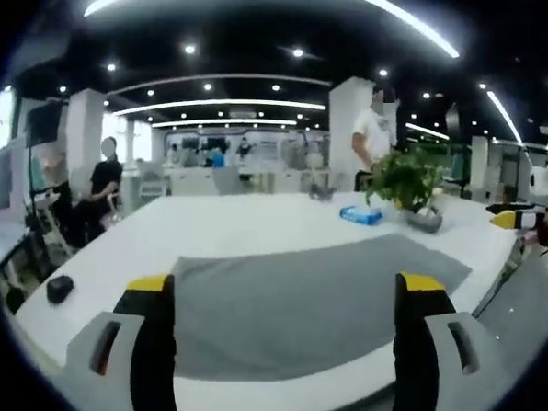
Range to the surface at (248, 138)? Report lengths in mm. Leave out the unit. 5294
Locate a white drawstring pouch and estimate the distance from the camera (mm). can't see any white drawstring pouch
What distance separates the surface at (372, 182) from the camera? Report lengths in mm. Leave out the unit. 788
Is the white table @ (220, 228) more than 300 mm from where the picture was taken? yes
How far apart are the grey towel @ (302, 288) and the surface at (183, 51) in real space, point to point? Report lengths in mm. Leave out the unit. 3678
